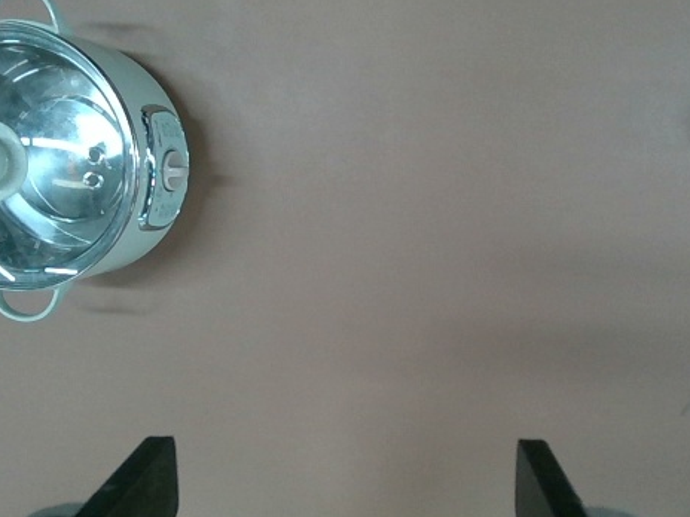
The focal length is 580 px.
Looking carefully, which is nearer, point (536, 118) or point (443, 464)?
point (536, 118)

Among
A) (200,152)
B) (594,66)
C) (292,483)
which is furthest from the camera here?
(292,483)

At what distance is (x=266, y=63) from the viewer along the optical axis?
0.63 meters

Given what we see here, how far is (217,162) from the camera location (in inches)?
25.65

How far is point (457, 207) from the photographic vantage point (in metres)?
0.63

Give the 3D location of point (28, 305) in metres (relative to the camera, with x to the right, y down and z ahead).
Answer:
(-0.371, 0.055, 0.701)

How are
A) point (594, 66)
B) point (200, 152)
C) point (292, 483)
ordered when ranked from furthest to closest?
point (292, 483) → point (200, 152) → point (594, 66)

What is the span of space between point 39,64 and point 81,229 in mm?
162

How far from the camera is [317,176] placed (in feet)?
2.10

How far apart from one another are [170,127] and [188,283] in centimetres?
18.9

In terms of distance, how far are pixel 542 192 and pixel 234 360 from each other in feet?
1.31

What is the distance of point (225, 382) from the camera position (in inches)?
27.29

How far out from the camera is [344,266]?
655mm

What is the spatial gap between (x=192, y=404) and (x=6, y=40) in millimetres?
425

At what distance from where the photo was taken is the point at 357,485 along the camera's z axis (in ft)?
2.28

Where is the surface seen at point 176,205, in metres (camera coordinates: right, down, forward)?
(-0.171, -0.054, 0.597)

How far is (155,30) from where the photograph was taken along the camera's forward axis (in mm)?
635

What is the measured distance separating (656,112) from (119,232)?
1.825 feet

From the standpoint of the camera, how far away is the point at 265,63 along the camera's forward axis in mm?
628

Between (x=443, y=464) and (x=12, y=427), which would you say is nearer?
(x=443, y=464)

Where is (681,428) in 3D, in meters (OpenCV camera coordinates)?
(0.391, 0.198, 0.642)

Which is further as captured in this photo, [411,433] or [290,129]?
[411,433]

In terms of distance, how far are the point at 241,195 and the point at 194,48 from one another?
0.17 meters
